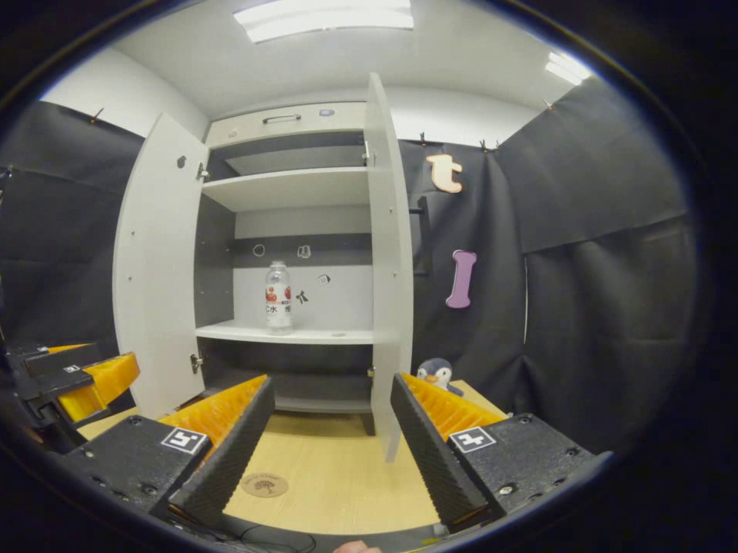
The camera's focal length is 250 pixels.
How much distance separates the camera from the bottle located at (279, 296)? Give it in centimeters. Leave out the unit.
57.5
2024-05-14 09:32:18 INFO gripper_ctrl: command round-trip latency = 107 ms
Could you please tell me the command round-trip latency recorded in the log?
107 ms
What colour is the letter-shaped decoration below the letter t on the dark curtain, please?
Purple
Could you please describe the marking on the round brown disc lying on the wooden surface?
It has a dark tree-like design with lettering above it.
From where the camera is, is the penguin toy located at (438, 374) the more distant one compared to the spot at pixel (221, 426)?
yep
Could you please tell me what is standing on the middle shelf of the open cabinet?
A clear bottle
